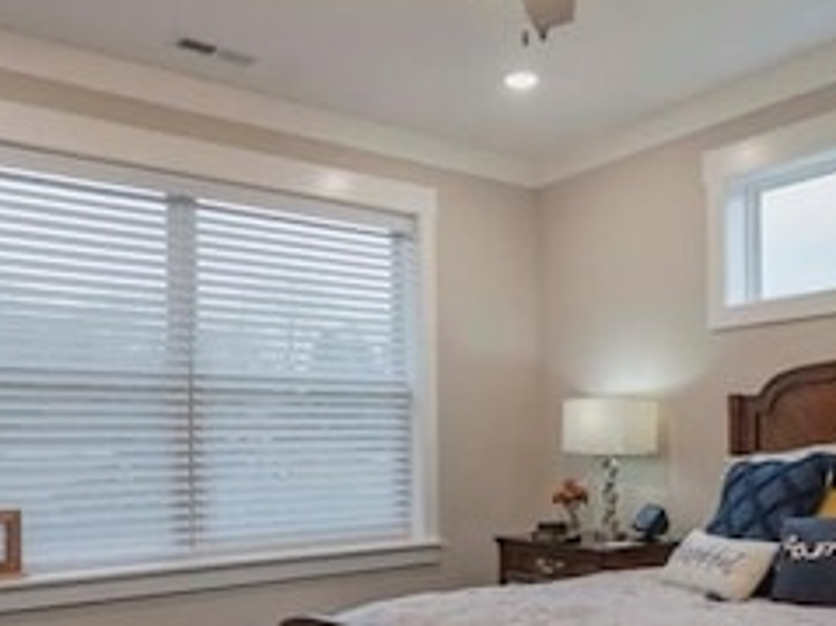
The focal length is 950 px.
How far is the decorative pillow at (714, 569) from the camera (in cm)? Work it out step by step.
Endpoints: (668, 558), (769, 574)
True span ≈ 29.8 cm
Span in the image = √((769 − 668)² + (574 − 558)²) = 102 px
Depth = focal length × true span ÷ span in the image = 950 × 29.8 ÷ 102 = 277.5 cm
